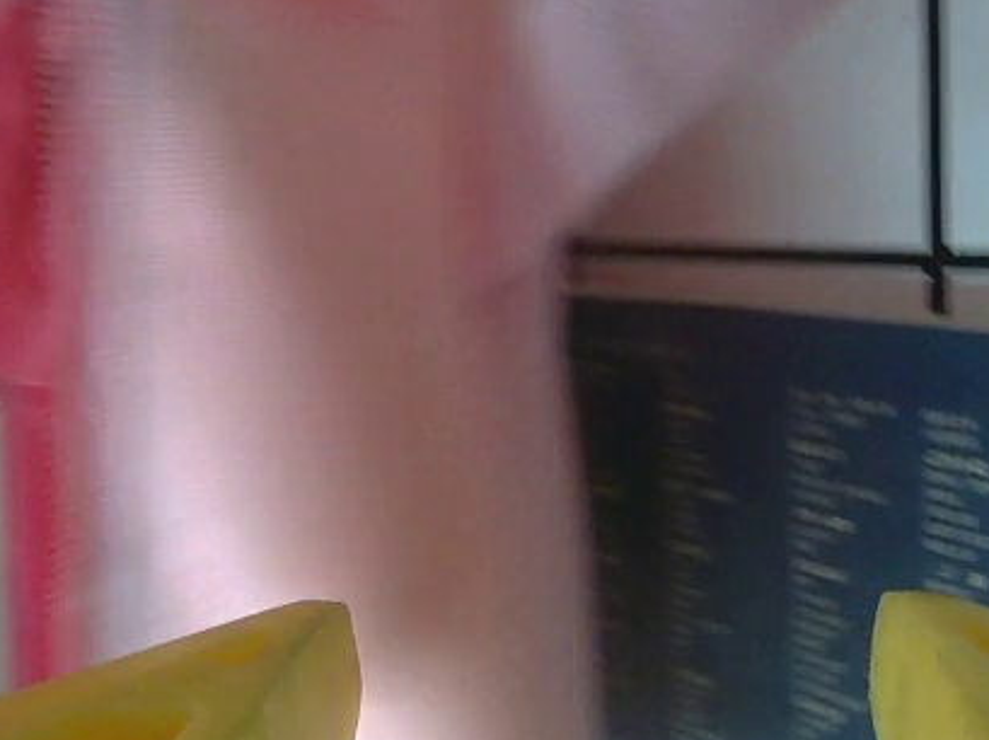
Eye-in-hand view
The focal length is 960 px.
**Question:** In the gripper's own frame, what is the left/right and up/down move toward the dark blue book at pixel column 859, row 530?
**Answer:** It's 1.9 inches right and 1.8 inches down.

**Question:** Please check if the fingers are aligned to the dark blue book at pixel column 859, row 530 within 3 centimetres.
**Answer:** No

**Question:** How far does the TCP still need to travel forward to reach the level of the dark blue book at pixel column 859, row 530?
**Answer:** 2.9 inches ahead.

